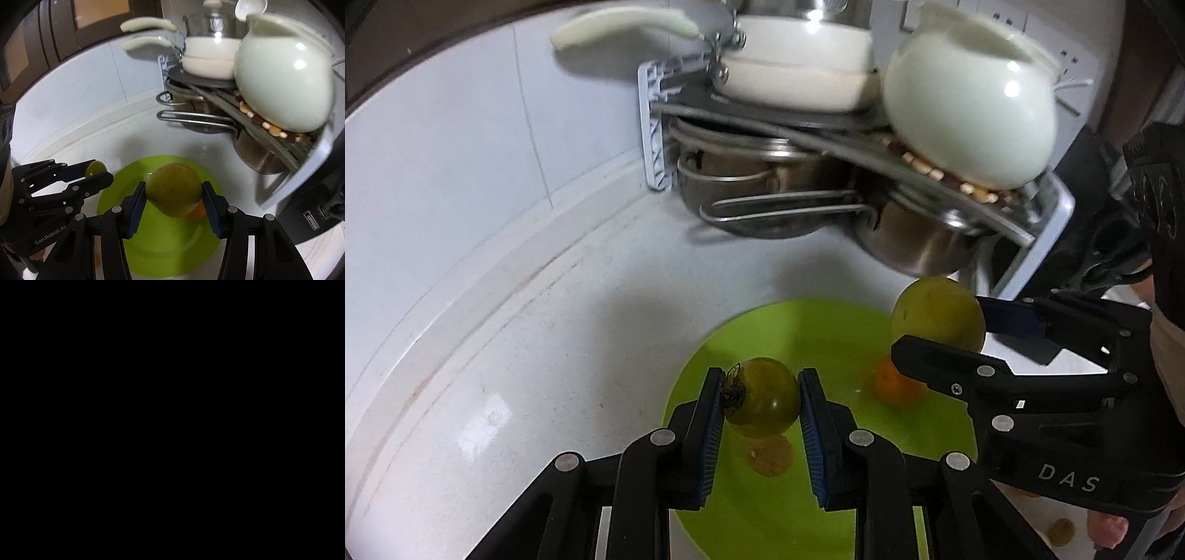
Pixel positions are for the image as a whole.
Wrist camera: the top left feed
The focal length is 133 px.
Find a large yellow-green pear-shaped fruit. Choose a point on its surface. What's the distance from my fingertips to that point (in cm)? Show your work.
Where the fingertips would meet: at (175, 184), depth ≈ 12.9 cm
Large yellow-green pear-shaped fruit: at (174, 189), depth ≈ 9.1 cm
Forward = object depth - fingertip depth = 9.1 - 12.9 = -3.8 cm
Right of the fingertips ≈ -0.1 cm
Down from the fingertips ≈ -0.7 cm
Total distance = √(forward² + right² + down²) = √((-3.8)² + (-0.1)² + (-0.7)²) = 3.9 cm
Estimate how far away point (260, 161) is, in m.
0.210
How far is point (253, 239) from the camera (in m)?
0.150
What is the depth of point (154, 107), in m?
0.420
